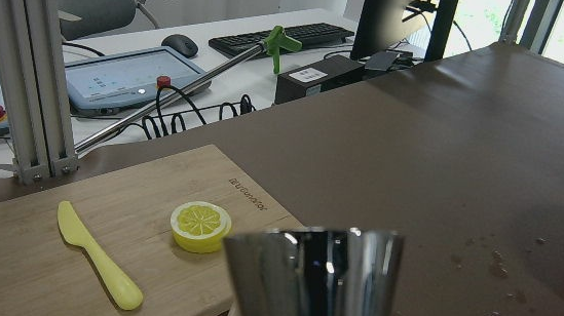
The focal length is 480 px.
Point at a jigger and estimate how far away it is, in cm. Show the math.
Position in the image: (314, 286)
Endpoints: (239, 309), (389, 309)
Apparent span = 389 − 239 = 150 px
Real span ≈ 4.4 cm
Distance = focal length × real span ÷ apparent span = 480 × 4.4 ÷ 150 = 14.1 cm
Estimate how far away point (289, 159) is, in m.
0.680
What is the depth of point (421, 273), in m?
0.516
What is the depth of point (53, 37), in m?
0.507
